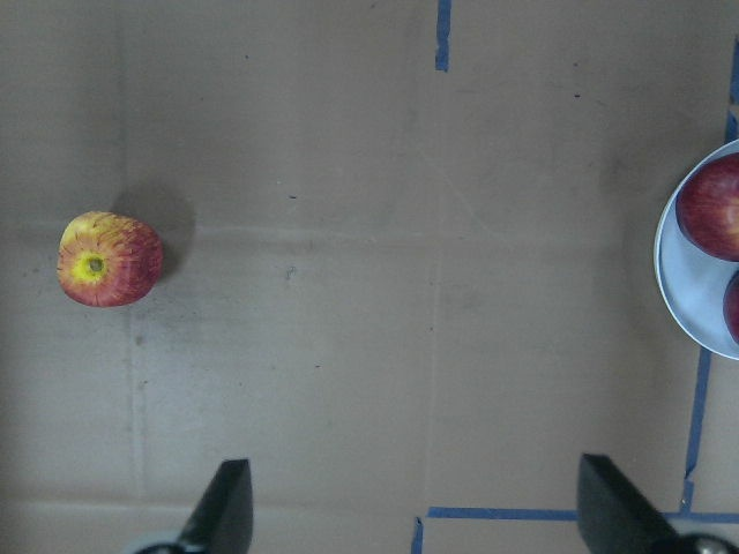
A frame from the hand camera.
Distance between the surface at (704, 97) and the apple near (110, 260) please About 46.9 cm.
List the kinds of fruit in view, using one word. Apples
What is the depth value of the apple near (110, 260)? About 37.2 cm.
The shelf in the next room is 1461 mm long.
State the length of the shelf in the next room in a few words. 1461 mm
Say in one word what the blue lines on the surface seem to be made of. Tape
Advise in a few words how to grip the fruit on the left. Gently, to avoid bruising it
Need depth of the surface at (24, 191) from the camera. About 42.6 cm.
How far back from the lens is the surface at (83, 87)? About 41.5 cm.
